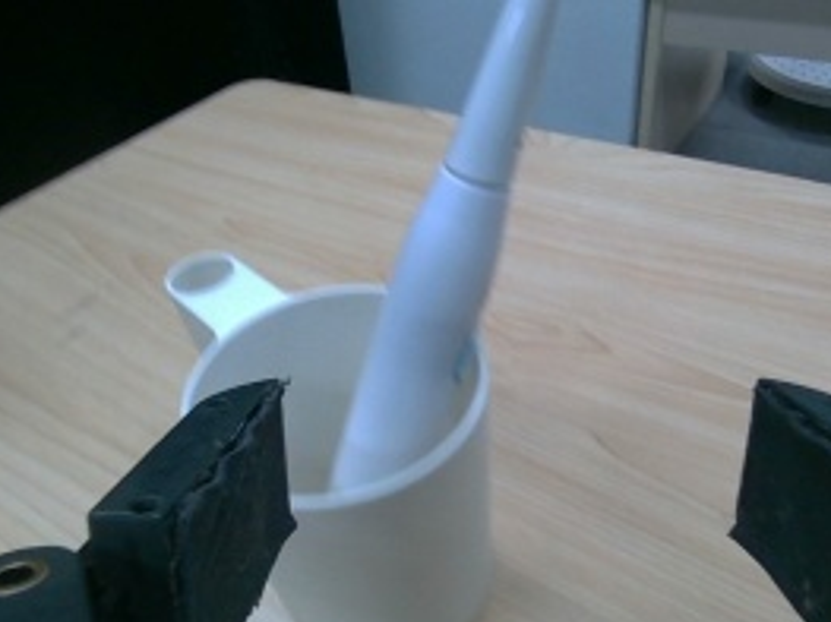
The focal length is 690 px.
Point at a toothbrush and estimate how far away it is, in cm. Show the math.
Pixel: (428, 323)
Edge pixels: (408, 232), (495, 260)
Apparent span = √((495 − 408)² + (260 − 232)²) = 91 px
True span ≈ 2.1 cm
Distance from the camera = focal length × true span / apparent span = 690 × 2.1 / 91 = 15.9 cm
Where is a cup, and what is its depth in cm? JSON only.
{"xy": [387, 560], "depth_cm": 16.7}
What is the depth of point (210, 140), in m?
0.512
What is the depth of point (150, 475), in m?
0.072
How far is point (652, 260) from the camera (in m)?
0.357
